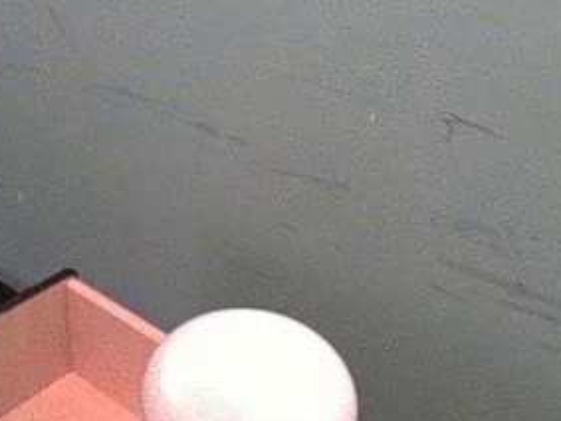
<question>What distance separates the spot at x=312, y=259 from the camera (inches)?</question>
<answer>about 14.8 inches</answer>
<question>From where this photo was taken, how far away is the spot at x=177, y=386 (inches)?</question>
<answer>about 4.5 inches</answer>
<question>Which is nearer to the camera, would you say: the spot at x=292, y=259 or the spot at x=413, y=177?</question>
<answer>the spot at x=413, y=177</answer>
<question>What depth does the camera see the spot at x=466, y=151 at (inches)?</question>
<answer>about 12.2 inches</answer>
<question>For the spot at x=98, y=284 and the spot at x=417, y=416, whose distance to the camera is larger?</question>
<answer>the spot at x=98, y=284</answer>
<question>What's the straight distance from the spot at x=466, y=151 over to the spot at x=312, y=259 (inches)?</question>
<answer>about 3.9 inches</answer>
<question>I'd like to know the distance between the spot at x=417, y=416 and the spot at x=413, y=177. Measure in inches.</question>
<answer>about 4.8 inches</answer>
